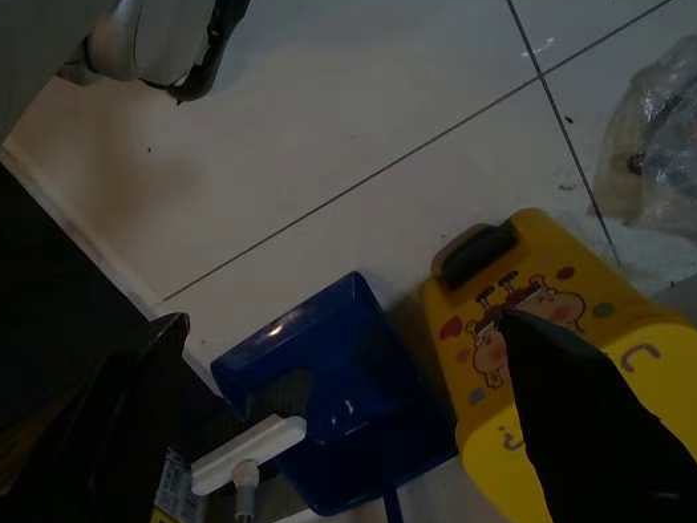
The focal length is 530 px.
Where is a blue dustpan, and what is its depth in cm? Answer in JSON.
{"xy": [331, 385], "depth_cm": 79.2}
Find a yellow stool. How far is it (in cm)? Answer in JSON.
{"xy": [659, 388], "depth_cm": 43.4}
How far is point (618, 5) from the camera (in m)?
0.578
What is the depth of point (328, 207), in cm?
69.1
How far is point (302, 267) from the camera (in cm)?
72.9
